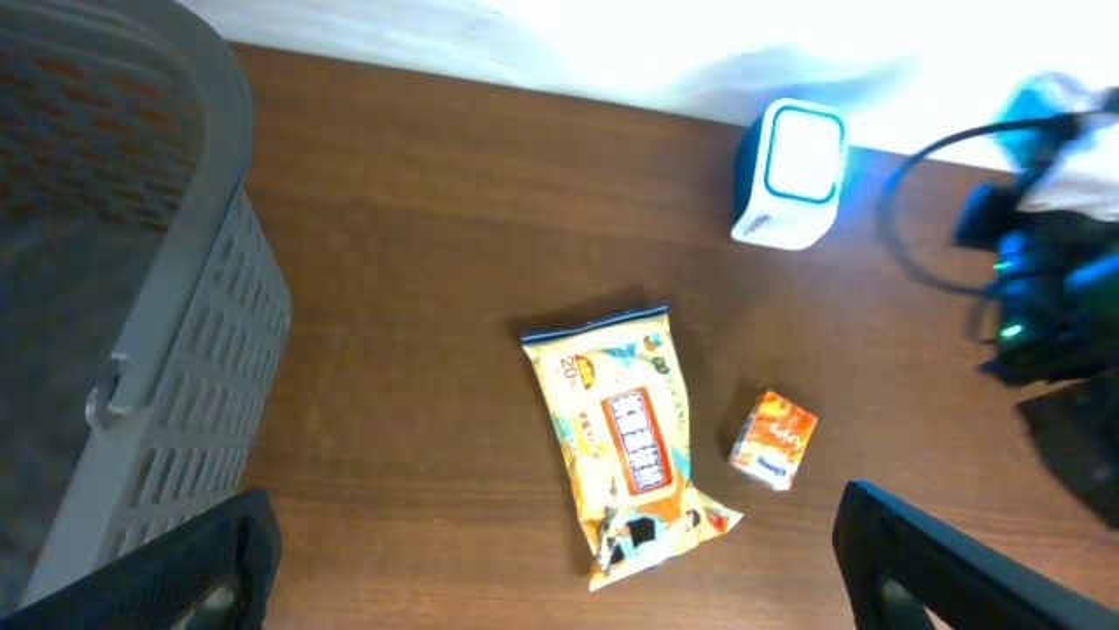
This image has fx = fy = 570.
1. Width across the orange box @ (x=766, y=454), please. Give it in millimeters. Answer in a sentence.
The estimated width of the orange box @ (x=766, y=454) is 57 mm.
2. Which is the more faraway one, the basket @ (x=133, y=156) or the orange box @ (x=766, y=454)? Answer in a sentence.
From the camera's viewpoint, the farther of the basket @ (x=133, y=156) and the orange box @ (x=766, y=454) is the orange box.
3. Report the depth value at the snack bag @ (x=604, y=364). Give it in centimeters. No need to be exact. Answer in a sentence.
From the lens, the snack bag @ (x=604, y=364) is about 50 cm away.
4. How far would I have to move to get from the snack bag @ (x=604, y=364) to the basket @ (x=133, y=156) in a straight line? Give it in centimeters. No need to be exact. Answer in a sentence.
The distance of the snack bag @ (x=604, y=364) from the basket @ (x=133, y=156) is about 37 cm.
